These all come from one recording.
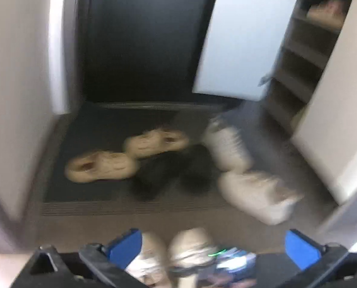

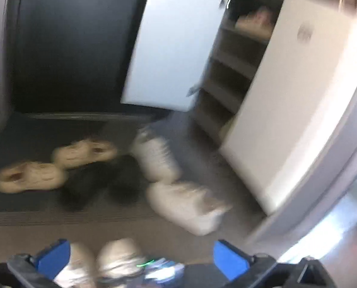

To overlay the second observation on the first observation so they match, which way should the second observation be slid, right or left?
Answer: Right.
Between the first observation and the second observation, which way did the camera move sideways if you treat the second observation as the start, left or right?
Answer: Left.
